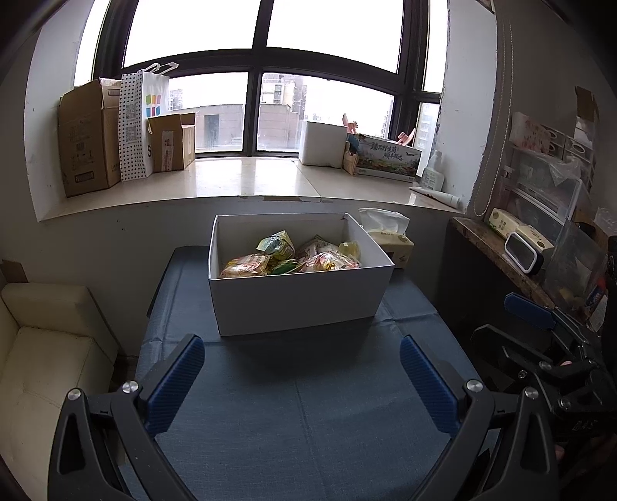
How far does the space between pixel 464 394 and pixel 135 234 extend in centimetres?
68.2

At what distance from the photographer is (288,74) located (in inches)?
31.11

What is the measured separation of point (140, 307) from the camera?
63.8 centimetres

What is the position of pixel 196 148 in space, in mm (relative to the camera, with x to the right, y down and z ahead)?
(-494, -543, 907)

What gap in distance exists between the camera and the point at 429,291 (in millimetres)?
887

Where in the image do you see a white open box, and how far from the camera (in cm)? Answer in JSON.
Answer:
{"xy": [297, 305], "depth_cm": 36.0}

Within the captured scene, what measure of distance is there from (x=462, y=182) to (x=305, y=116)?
73.1cm

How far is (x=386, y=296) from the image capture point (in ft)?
1.601

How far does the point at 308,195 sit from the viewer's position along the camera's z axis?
0.574 meters

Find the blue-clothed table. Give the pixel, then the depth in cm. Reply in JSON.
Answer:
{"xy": [301, 416], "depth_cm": 26.9}

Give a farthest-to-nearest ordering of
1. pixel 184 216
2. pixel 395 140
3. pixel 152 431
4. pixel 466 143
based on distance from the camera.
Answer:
1. pixel 395 140
2. pixel 466 143
3. pixel 184 216
4. pixel 152 431

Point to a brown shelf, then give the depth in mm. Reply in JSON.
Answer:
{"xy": [501, 254], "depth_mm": 503}

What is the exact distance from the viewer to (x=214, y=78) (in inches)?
28.73

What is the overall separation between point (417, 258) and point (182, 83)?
121.0 centimetres

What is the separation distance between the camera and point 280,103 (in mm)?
873

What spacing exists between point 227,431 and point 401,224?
0.550m

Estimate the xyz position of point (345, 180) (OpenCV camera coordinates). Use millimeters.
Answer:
(138, -293, 754)

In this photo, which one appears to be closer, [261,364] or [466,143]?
[261,364]

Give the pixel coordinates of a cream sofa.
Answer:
(42, 347)

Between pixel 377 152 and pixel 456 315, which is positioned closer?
pixel 377 152

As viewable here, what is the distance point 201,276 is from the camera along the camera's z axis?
0.474 meters
